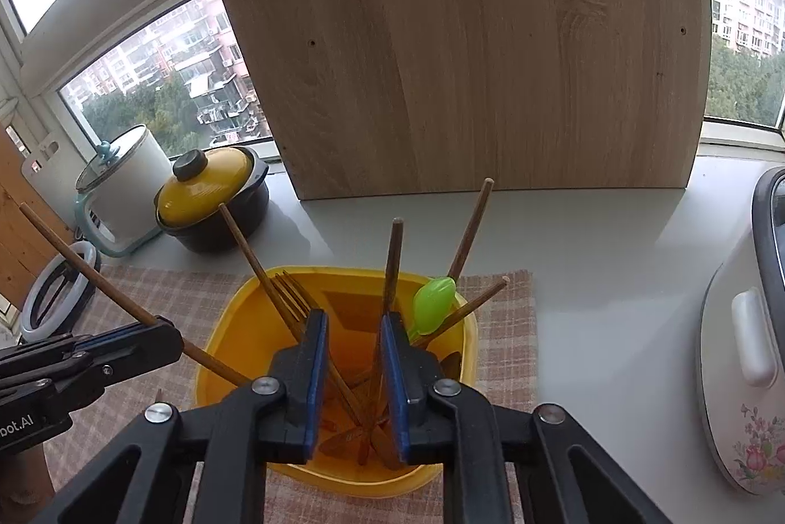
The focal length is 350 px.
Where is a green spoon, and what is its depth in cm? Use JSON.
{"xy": [432, 300], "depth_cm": 16.0}
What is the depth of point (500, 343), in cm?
27.5
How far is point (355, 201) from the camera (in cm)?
46.1
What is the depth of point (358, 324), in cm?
24.1
